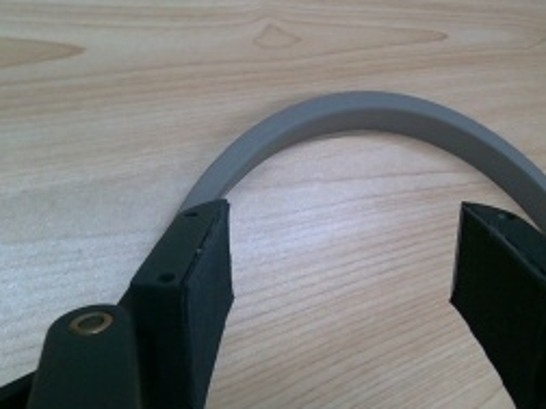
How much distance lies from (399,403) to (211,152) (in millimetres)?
103

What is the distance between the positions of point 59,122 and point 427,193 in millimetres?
136

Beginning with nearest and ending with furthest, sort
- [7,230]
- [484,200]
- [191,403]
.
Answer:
[191,403], [7,230], [484,200]

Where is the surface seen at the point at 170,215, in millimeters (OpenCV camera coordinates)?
(-31, 3, 144)

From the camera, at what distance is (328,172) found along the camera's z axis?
174mm

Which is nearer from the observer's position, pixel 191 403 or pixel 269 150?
pixel 191 403

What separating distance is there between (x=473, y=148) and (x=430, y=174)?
0.082 ft

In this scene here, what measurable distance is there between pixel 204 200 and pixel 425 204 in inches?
3.70

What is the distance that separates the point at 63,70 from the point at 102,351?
0.370 feet

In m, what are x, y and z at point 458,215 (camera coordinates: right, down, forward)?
(0.078, 0.005, 0.192)

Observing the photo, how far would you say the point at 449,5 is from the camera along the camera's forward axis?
24.9 centimetres

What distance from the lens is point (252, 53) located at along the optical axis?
7.11 inches

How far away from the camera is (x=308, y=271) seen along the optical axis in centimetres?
15.5

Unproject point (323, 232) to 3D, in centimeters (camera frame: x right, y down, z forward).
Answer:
(1.8, 1.0, 16.3)

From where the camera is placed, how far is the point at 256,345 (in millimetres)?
139

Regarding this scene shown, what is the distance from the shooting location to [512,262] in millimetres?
77

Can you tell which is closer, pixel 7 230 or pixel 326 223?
pixel 7 230

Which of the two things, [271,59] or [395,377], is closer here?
[395,377]

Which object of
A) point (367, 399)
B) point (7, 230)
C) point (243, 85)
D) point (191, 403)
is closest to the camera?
point (191, 403)

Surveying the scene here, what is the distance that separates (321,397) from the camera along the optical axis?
0.461 feet

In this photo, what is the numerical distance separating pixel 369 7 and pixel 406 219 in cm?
10.7

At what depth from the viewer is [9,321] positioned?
0.12m

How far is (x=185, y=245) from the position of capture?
0.277 ft
